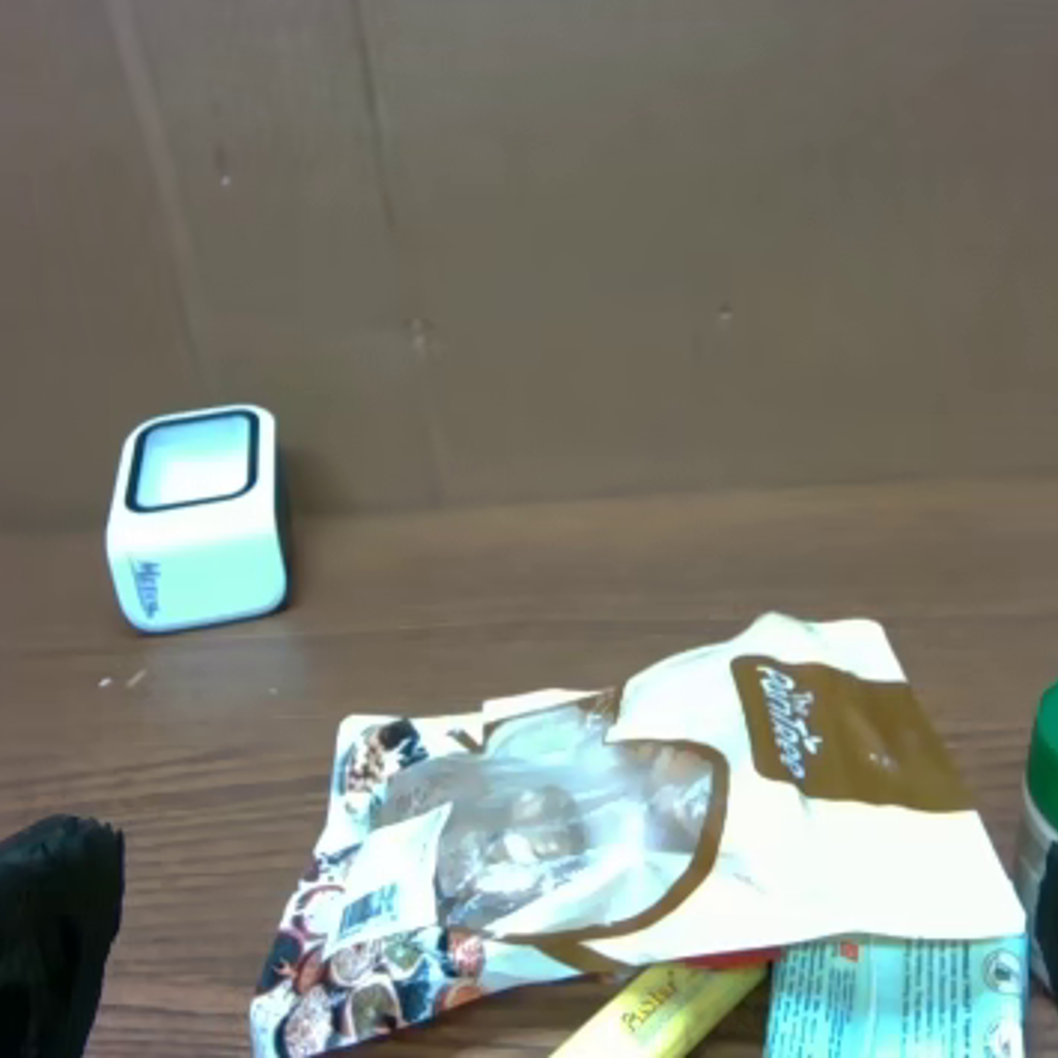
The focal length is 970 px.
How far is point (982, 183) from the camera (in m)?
0.54
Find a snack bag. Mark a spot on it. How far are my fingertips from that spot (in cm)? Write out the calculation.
Where the fingertips would meet: at (579, 872), depth ≈ 9.5 cm
Snack bag: at (713, 809), depth ≈ 27.4 cm
Ahead = object depth − fingertip depth = 27.4 − 9.5 = 17.9 cm
Right of the fingertips ≈ 3.8 cm
Down from the fingertips ≈ 4.8 cm
Distance = √(ahead² + right² + down²) = √(17.9² + 3.8² + 4.8²) = 18.9 cm
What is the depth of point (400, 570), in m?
0.57
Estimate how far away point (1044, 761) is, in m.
0.26
